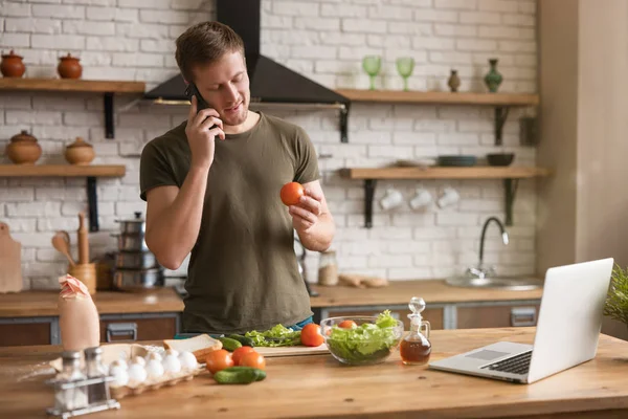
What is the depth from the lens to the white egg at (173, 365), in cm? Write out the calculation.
Edge pixels: (171, 354), (171, 373)
Actual span across the line of sight ≈ 4.5 cm
Span in pixels = 373 − 354 = 19 px
Focal length ≈ 770 px
Depth = focal length × actual span / span in pixels = 770 × 4.5 / 19 = 182.4 cm
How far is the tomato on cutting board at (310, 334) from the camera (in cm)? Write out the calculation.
Edge pixels: (312, 322), (312, 347)
Actual span across the line of sight ≈ 6.7 cm
Span in pixels = 347 − 322 = 25 px
Depth = focal length × actual span / span in pixels = 770 × 6.7 / 25 = 206.4 cm
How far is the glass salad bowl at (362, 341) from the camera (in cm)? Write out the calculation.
Edge pixels: (324, 340), (403, 330)
Actual span across the line of sight ≈ 20.3 cm
Span in pixels = √((403 − 324)² + (340 − 330)²) = 80 px
Depth = focal length × actual span / span in pixels = 770 × 20.3 / 80 = 195.4 cm
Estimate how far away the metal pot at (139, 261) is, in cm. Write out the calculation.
Edge pixels: (115, 260), (156, 260)
Actual span across the line of sight ≈ 20.8 cm
Span in pixels = 156 − 115 = 41 px
Depth = focal length × actual span / span in pixels = 770 × 20.8 / 41 = 390.6 cm
